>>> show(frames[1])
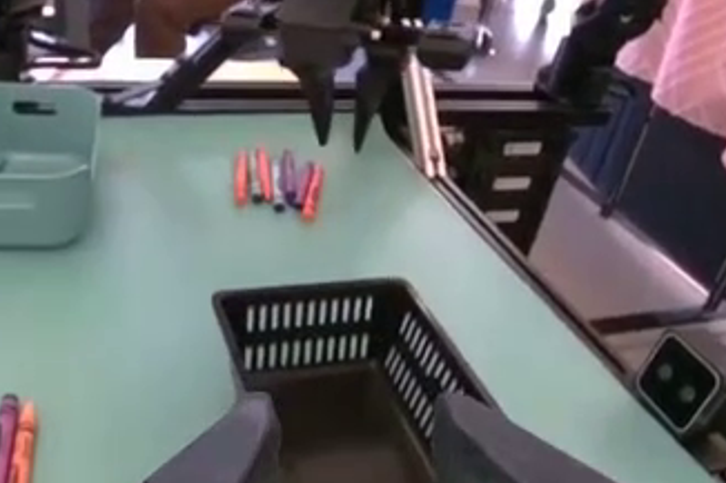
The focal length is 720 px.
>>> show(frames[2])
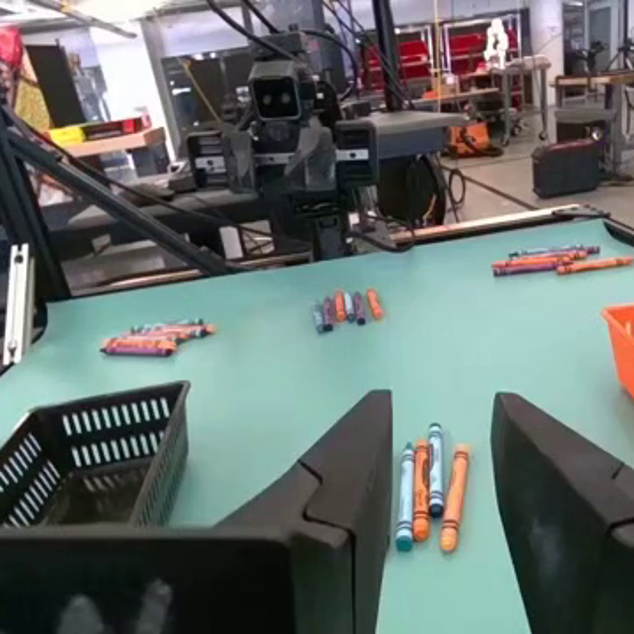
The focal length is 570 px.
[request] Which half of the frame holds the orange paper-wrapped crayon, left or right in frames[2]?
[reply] right
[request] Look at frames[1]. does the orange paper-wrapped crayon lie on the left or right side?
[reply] left
